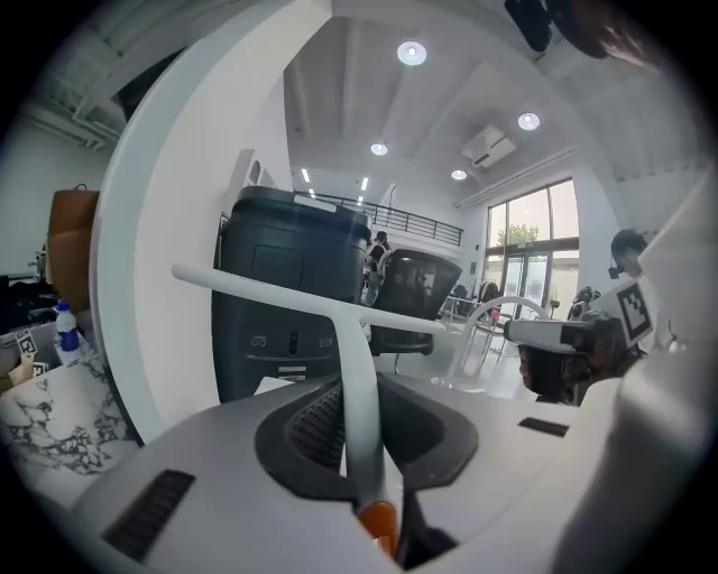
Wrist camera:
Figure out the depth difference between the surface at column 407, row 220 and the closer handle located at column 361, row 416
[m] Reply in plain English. Behind the handle located at column 361, row 416, at a greater camera distance, sits the surface at column 407, row 220, by 5.68 m.
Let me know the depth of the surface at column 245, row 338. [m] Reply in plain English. The camera is separated from the surface at column 245, row 338 by 0.48 m.
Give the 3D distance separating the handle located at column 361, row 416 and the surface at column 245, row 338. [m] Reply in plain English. The 3D distance between the handle located at column 361, row 416 and the surface at column 245, row 338 comes to 0.55 m.
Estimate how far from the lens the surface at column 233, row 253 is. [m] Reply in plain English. The z-distance from the camera to the surface at column 233, row 253 is 0.46 m.
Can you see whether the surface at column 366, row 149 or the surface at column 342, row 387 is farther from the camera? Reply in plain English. Of the pair the surface at column 366, row 149 and the surface at column 342, row 387, the one farther out is the surface at column 366, row 149.
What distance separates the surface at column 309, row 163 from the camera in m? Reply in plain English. The surface at column 309, row 163 is at a depth of 4.83 m.
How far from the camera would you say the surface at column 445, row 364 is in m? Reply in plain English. The distance from the camera to the surface at column 445, row 364 is 1.95 m.
